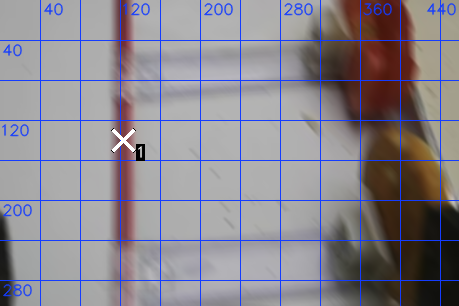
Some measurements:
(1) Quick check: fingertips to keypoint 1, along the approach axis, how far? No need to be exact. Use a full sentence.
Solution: Only counting the approach direction, keypoint 1 is forward of the fingertip plane by 0.25 m.
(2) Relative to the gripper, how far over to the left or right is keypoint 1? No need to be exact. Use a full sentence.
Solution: The lateral move that lines the hand up with keypoint 1 is 0.06 m left.
